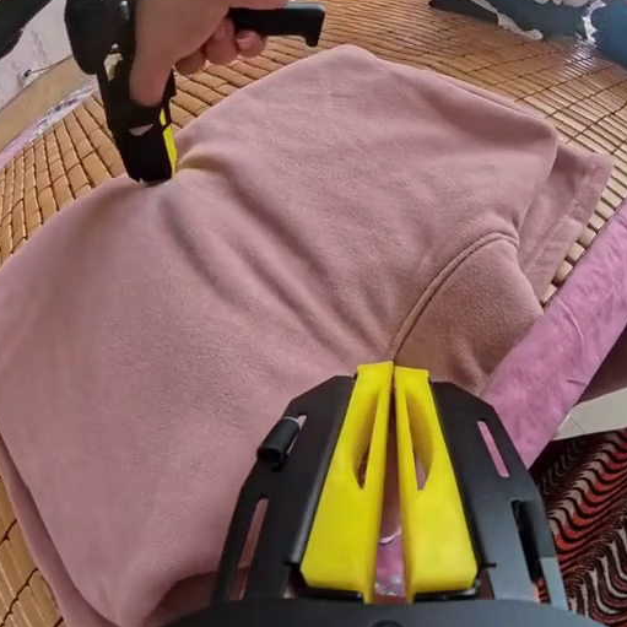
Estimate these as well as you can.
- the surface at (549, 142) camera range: 23.9 centimetres
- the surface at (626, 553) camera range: 15.7 centimetres
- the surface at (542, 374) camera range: 20.2 centimetres
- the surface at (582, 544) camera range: 21.4 centimetres
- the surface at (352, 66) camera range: 30.2 centimetres
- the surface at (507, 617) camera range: 3.5 centimetres
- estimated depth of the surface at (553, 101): 36.7 centimetres
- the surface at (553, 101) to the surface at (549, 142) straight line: 24.0 centimetres
